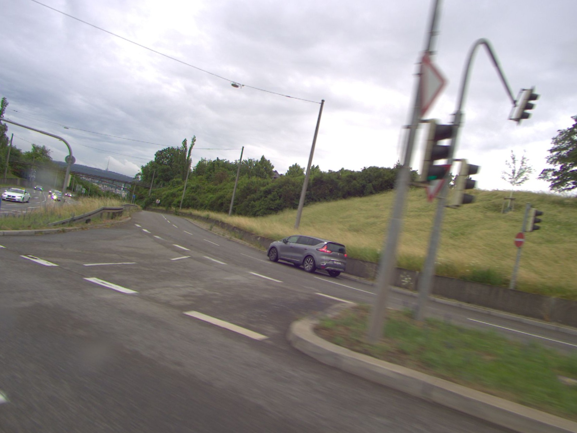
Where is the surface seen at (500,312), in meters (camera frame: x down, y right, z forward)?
(3.33, 7.63, 12.39)

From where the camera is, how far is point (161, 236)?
1942 centimetres

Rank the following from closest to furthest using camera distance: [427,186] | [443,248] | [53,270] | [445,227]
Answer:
[427,186] → [53,270] → [443,248] → [445,227]

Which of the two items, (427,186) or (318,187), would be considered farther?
(318,187)

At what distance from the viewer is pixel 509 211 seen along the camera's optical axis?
22820 millimetres

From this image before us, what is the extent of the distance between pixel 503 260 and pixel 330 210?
19.5m

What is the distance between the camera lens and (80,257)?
9919mm

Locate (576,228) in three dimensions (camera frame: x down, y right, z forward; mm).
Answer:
(638, 15325, 18174)

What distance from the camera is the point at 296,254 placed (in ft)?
56.1

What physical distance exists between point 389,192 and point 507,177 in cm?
1504

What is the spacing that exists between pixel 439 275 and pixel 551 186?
23199 mm

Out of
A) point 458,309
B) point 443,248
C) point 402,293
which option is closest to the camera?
point 458,309

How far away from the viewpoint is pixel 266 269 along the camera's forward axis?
1339cm

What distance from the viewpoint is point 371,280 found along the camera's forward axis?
17.0m

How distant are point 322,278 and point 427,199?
28.7 ft

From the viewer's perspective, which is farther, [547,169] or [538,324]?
[547,169]

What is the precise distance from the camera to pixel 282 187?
47.7 metres

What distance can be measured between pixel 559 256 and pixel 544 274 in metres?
3.67

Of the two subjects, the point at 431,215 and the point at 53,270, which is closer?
the point at 53,270

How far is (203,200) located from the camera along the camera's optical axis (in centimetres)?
7250

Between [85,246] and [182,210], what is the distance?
67073 millimetres

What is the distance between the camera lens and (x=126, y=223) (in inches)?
902

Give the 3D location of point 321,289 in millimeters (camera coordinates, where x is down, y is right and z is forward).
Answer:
(2052, 978, 10297)
